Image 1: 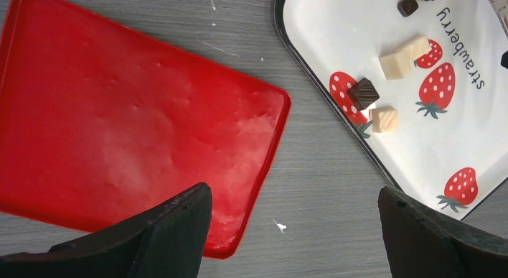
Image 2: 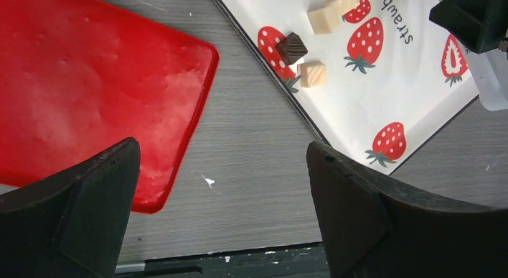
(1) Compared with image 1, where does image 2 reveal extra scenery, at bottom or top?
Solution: bottom
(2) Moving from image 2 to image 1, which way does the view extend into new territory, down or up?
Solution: up
